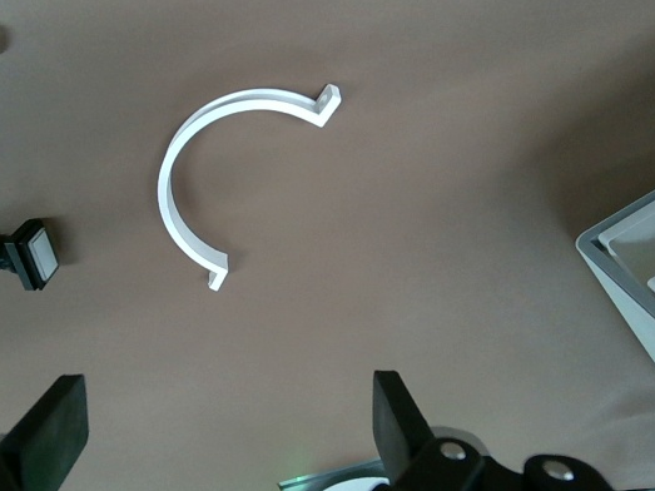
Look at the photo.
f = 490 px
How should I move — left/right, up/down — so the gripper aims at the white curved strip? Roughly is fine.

Go 2 cm to the right and 12 cm up.

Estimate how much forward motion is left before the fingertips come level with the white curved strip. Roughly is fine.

The white curved strip: 20 cm.

